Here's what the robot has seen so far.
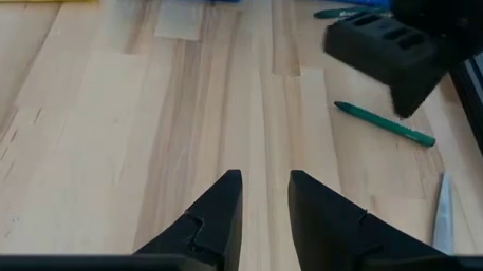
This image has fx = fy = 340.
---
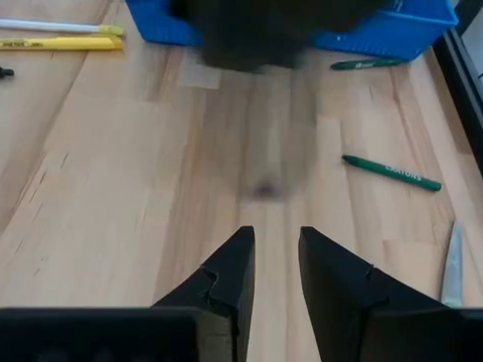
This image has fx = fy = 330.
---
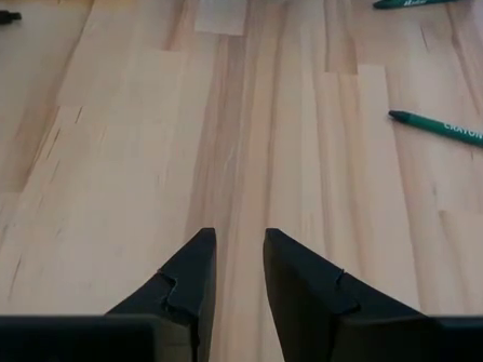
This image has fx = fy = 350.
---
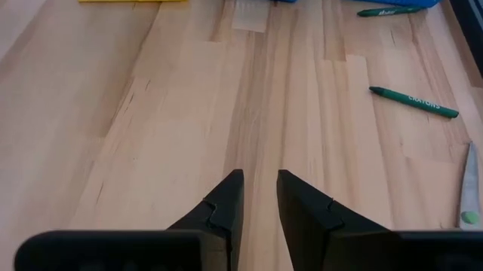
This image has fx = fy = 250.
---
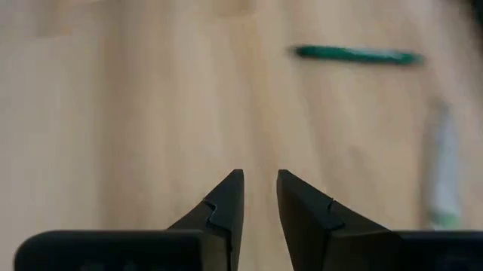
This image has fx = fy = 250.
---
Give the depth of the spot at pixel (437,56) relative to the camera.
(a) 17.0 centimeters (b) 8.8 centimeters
(a) 17.0 centimeters
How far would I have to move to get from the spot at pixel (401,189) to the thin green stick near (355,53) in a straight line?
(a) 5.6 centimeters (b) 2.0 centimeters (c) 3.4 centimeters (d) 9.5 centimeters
(d) 9.5 centimeters
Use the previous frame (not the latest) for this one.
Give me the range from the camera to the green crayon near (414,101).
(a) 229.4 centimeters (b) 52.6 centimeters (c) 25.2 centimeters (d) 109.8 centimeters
(c) 25.2 centimeters
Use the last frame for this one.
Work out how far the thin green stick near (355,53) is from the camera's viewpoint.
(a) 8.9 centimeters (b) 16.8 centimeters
(b) 16.8 centimeters
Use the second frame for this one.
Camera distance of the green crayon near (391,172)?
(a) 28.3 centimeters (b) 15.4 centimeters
(a) 28.3 centimeters
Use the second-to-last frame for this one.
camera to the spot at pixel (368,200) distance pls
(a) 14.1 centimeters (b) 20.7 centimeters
(b) 20.7 centimeters
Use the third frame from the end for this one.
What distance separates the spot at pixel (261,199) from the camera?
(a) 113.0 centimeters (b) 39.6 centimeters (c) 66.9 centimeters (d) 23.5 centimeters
(d) 23.5 centimeters
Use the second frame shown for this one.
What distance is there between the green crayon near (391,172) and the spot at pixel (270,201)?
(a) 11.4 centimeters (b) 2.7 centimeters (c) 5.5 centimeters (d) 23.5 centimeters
(a) 11.4 centimeters
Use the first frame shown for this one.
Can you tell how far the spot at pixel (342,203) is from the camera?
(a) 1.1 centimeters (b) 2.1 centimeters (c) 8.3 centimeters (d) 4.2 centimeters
(c) 8.3 centimeters
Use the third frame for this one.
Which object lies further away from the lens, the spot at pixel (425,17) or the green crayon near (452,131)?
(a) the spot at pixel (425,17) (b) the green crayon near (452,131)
(a) the spot at pixel (425,17)
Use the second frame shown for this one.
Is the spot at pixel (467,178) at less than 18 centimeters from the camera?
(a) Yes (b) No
(b) No
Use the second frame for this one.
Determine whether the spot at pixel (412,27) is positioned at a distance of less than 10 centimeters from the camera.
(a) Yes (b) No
(b) No
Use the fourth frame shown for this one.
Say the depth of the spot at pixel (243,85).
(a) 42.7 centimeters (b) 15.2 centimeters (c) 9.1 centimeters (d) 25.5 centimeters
(d) 25.5 centimeters
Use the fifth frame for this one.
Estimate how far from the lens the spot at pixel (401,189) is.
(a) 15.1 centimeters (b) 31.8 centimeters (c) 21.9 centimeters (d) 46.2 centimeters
(a) 15.1 centimeters
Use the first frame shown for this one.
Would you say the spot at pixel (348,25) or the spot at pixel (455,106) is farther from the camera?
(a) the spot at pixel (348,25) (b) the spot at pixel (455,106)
(b) the spot at pixel (455,106)
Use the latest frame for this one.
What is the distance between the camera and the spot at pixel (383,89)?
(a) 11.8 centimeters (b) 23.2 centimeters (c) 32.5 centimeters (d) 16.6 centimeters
(d) 16.6 centimeters
